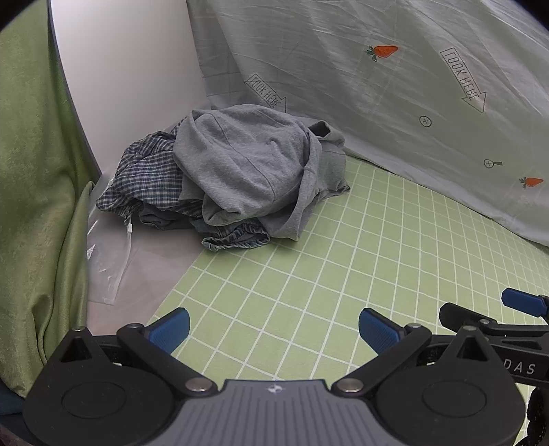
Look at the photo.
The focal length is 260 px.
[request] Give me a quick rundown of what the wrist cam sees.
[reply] A heap of crumpled fabric, mostly grey with some dark checked cloth, sits at the back left of a green surface with a pale grid. A whitish sheet with small printed drawings is behind it, and green fabric hangs on the left. Black gripper parts with blue tips show along the bottom and right edges.
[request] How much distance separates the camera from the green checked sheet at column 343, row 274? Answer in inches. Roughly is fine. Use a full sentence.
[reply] Relative to the camera, the green checked sheet at column 343, row 274 sits at a depth of 14 in.
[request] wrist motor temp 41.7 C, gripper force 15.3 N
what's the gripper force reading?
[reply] 15.3 N
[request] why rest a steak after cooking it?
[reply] Resting helps the meat hold on to its juices when you cut it.
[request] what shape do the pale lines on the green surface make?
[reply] Squares, in a grid
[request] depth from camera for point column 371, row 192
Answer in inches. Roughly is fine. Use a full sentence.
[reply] From the viewpoint of this photo, point column 371, row 192 is 20 in away.
